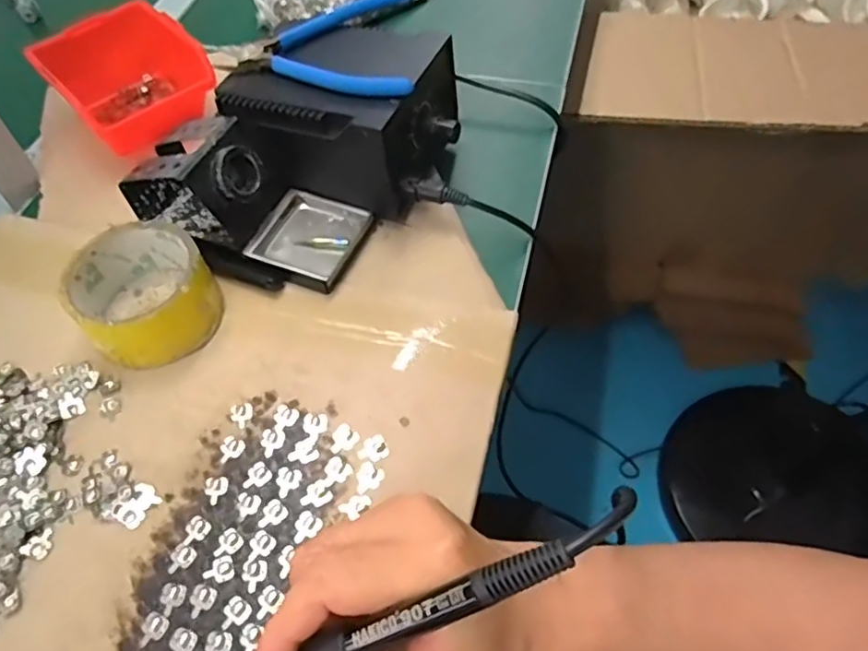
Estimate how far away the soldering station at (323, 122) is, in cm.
46.2
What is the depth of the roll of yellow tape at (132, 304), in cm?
40.6
